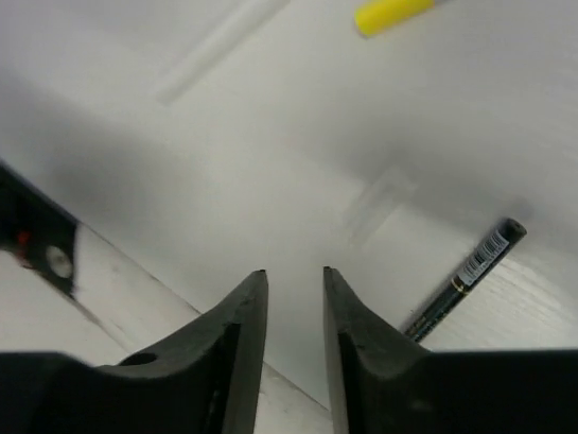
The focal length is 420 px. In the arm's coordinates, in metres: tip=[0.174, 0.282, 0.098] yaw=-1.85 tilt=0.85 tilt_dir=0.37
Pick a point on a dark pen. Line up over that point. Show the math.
Dark pen: pixel (467, 277)
Where the gripper would land: (381, 234)
Offset right in the picture ≈ 0.042 m
Offset up in the picture ≈ -0.014 m
Picture right, in the arm's axes = (cos(yaw), sin(yaw)) = (cos(-1.85), sin(-1.85)) = (-0.276, -0.961)
Picture up, in the arm's axes = (-sin(yaw), cos(yaw)) = (0.961, -0.276)
Move = offset right × picture right + offset up × picture up = 0.042 × (-0.276, -0.961) + (-0.014) × (0.961, -0.276) = (-0.025, -0.036) m
Target = tip + move = (0.174, 0.282) + (-0.025, -0.036) = (0.149, 0.246) m
Distance to move = √((-0.025)² + (-0.036)²) = 0.044 m
Lined up already (within 0.02 m)? 0.044 ≥ 0.02, so no
